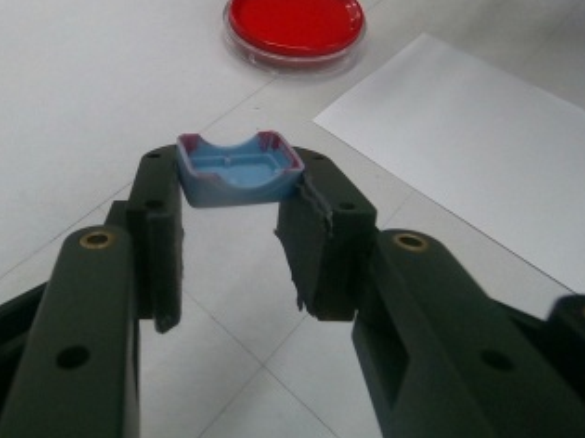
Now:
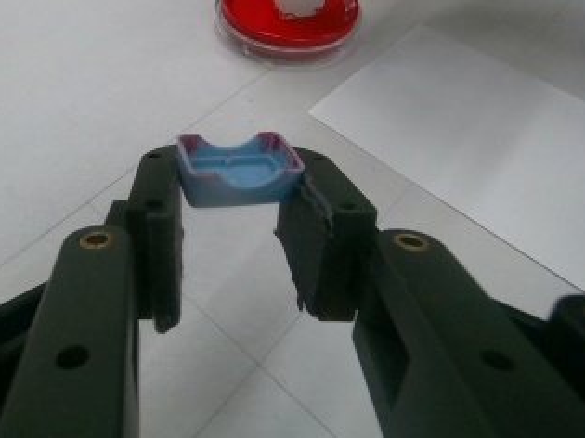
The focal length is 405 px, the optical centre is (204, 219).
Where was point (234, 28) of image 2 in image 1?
[241, 38]
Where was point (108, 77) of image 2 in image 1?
[118, 85]
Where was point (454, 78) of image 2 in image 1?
[456, 87]
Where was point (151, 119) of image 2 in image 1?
[159, 126]
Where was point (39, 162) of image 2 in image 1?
[52, 167]
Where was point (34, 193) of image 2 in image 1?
[46, 198]
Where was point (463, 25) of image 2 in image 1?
[466, 34]
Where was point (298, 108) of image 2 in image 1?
[302, 116]
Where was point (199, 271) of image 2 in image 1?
[206, 274]
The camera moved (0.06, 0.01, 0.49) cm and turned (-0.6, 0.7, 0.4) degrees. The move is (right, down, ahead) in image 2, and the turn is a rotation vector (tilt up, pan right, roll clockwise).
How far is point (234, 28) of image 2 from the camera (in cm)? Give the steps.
In image 1: (241, 38)
Lens distortion: small
Corrected for the turn = (241, 38) rotated by (0.6, -0.7, -0.4) degrees = (235, 33)
Parallax in y = 33 - 28 = 5 px, too small to triangulate
Depth: about 21.2 cm
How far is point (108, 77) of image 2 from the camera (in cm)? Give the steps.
In image 1: (118, 85)
Lens distortion: small
Corrected for the turn = (118, 85) rotated by (0.6, -0.7, -0.4) degrees = (112, 81)
Parallax in x = 112 - 108 = 4 px, too small to triangulate
Depth: about 20.8 cm
